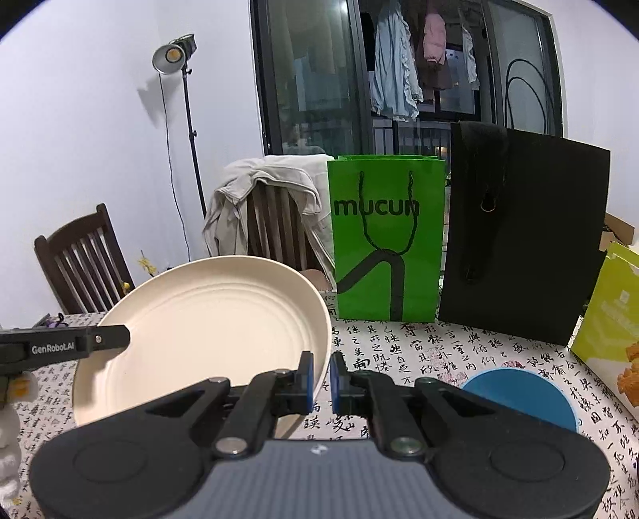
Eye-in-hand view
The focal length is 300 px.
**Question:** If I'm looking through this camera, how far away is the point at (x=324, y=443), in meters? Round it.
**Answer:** About 0.06 meters

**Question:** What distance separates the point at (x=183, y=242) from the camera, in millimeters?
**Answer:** About 1801 millimeters

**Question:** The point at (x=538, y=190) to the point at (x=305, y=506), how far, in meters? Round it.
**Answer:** About 0.46 meters

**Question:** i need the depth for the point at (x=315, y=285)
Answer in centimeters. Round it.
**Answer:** About 113 centimeters

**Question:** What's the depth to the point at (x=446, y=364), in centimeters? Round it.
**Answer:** About 42 centimeters

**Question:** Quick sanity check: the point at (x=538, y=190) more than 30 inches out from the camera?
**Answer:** Nope

